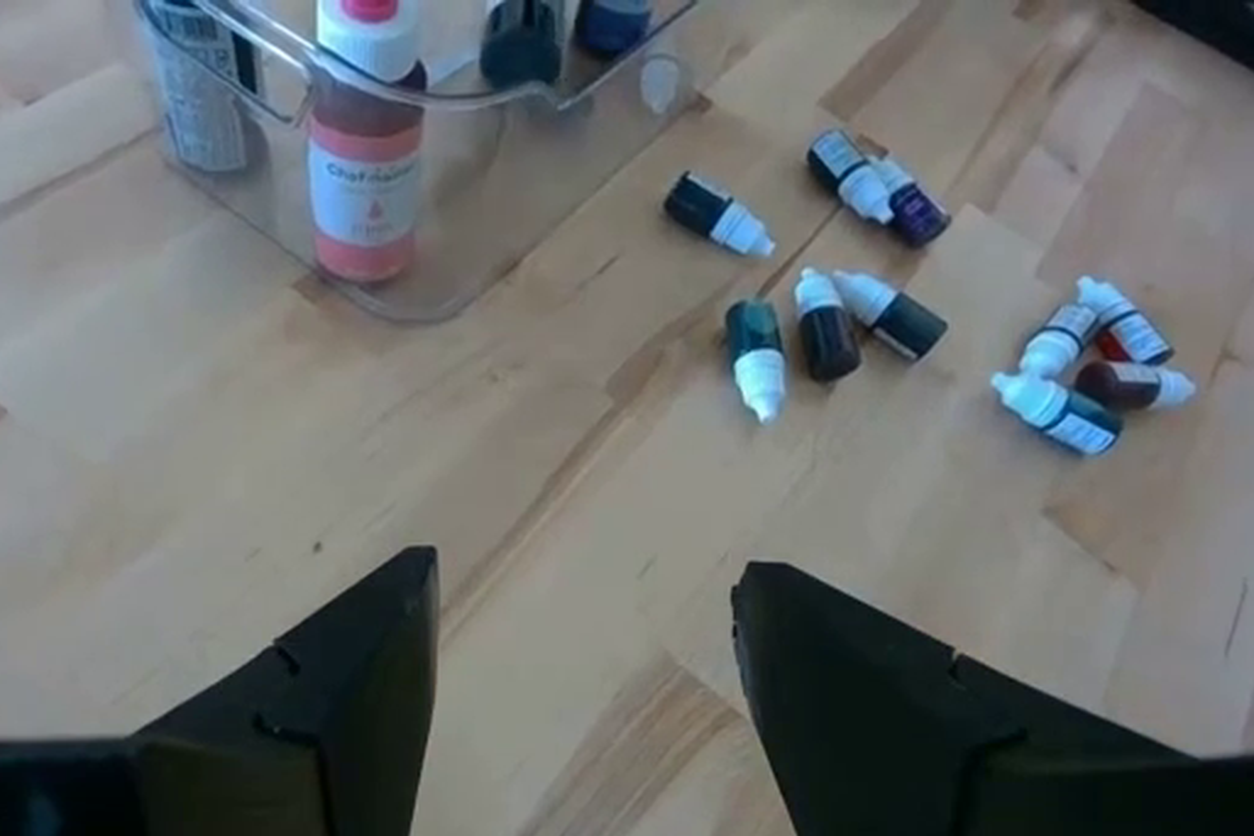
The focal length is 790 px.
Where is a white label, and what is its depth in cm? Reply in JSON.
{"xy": [360, 191], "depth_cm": 24.6}
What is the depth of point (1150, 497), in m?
0.31
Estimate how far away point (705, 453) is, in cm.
28.2
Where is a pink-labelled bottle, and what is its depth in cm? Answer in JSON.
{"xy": [365, 130], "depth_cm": 22.6}
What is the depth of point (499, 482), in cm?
26.2
